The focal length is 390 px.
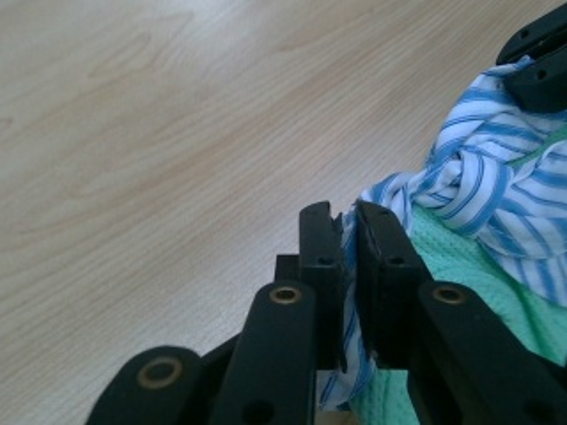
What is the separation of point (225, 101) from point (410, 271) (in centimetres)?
13.3

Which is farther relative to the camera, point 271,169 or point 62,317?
point 271,169

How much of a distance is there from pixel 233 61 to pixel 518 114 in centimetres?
12.8

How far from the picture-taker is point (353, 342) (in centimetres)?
9.0

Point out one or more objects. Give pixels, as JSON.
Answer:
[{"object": "striped tie", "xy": [512, 190]}]

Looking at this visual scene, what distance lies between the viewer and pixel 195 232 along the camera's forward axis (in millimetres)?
153

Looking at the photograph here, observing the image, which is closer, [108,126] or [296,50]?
[108,126]

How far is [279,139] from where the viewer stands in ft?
0.56

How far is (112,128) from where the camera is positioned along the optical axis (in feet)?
0.56

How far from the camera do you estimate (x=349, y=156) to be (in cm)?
16.9

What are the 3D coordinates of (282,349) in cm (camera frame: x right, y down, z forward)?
(0.0, 2.1, 5.8)

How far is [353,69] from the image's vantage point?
18.9 centimetres

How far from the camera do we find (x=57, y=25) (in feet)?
0.64

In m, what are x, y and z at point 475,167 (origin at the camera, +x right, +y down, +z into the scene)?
(0.057, -0.013, 0.110)

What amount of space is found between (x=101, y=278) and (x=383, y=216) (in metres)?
0.11

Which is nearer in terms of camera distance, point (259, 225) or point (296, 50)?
point (259, 225)

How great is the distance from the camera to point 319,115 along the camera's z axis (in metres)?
0.18

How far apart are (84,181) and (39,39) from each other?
0.08 m
